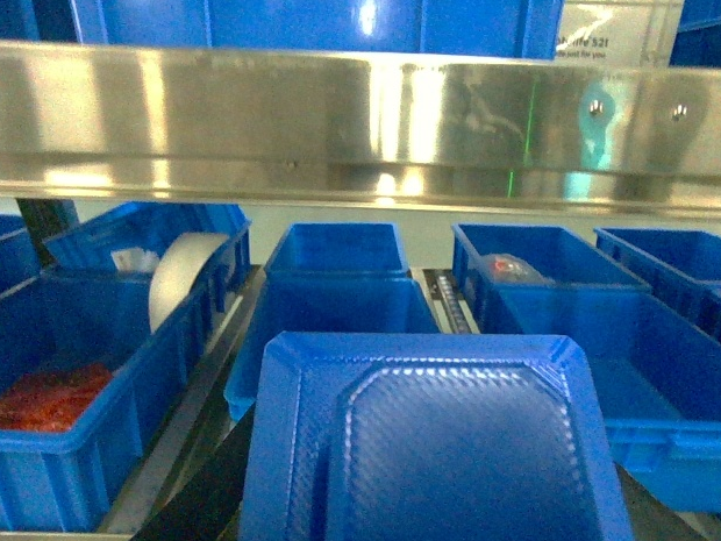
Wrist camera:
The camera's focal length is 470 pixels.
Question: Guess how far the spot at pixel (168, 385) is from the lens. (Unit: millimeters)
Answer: Approximately 793 millimeters

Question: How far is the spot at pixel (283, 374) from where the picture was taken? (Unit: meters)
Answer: Approximately 0.065 meters

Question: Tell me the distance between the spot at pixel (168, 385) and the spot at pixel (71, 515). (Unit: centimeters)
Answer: Approximately 25.8 centimeters

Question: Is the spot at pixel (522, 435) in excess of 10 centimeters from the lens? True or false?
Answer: False

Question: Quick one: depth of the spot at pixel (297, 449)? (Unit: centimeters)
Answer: Approximately 6.1 centimeters

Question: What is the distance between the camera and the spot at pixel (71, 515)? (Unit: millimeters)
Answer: Approximately 556 millimeters

